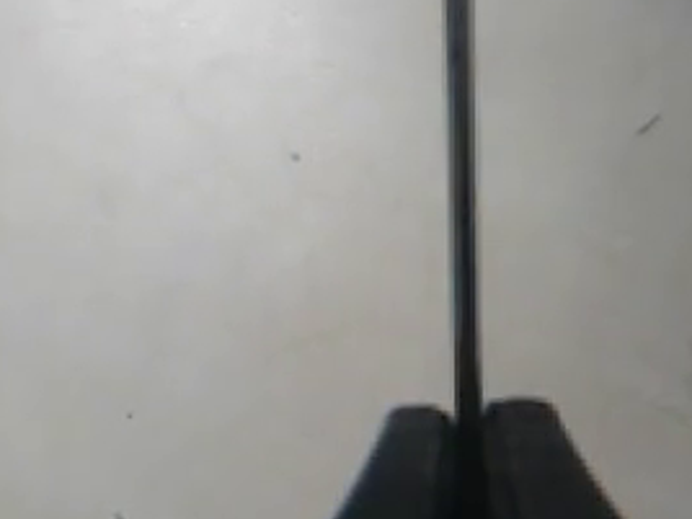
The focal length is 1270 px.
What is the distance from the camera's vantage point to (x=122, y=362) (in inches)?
11.65

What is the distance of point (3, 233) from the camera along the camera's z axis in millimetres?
320

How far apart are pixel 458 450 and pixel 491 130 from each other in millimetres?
143

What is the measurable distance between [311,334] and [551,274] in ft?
0.185

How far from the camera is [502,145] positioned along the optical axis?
240mm

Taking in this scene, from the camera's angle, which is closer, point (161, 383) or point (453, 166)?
point (453, 166)

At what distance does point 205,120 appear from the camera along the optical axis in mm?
284

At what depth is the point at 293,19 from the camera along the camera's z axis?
0.271 meters

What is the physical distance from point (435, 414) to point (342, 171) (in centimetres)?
15.0

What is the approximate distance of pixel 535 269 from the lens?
0.773 feet

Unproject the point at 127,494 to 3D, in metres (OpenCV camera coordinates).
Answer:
(-0.048, 0.052, 0.294)

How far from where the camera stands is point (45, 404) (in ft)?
1.017

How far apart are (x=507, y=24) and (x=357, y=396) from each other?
0.080m

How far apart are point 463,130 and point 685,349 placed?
0.060 m

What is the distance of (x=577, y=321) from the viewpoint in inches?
9.07

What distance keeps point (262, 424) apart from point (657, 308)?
9.2cm

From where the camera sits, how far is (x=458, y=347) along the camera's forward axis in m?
0.240

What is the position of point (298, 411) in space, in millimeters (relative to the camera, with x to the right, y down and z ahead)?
(-10, 31, 267)

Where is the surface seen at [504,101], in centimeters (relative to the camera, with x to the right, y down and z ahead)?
(3.0, -3.0, 24.0)
